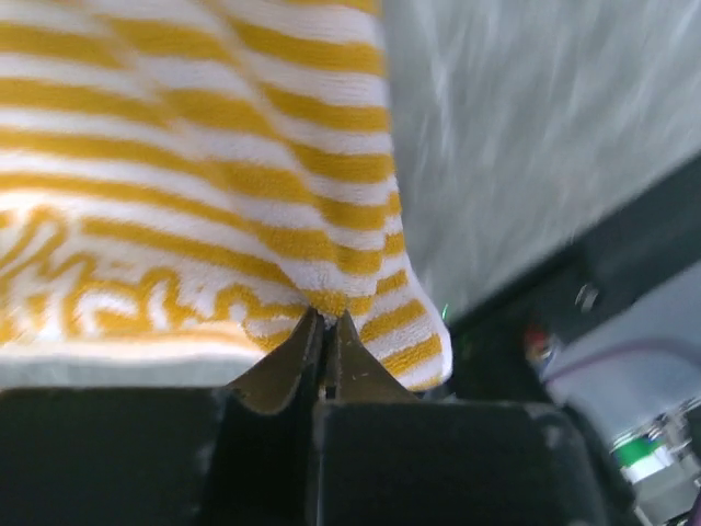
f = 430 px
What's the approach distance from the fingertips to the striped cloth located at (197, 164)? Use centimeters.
Roughly 4.8 cm.
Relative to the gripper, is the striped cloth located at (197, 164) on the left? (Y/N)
Y.
